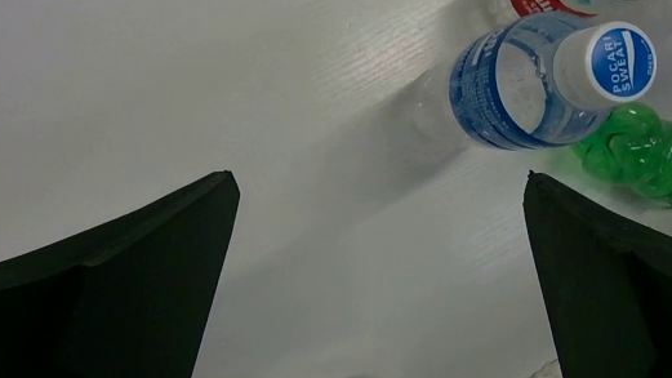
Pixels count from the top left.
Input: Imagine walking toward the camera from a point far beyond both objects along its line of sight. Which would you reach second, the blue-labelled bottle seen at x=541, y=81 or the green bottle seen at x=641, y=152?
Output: the blue-labelled bottle
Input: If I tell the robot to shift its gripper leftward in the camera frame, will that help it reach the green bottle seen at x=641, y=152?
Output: no
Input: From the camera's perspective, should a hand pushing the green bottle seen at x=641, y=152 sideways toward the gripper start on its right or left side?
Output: right
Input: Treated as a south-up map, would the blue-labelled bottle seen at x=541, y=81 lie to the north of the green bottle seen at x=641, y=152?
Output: no
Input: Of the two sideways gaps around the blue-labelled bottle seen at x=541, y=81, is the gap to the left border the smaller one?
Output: no
